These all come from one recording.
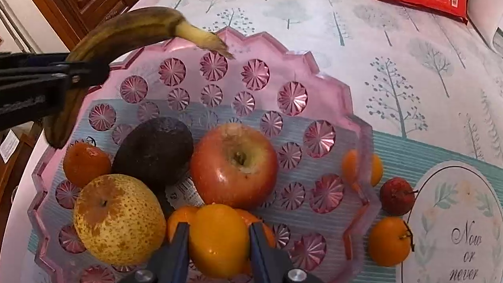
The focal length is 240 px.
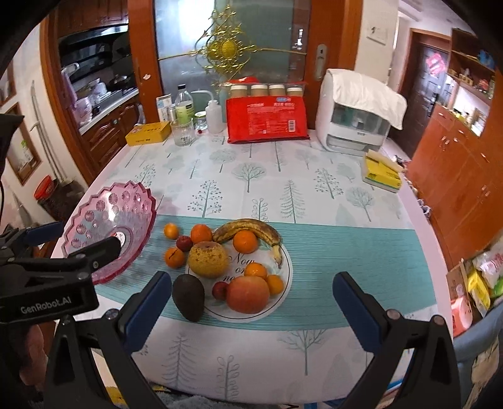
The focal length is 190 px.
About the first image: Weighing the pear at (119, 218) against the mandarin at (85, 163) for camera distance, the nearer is the pear.
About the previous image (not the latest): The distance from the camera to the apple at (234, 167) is 15.8 cm.
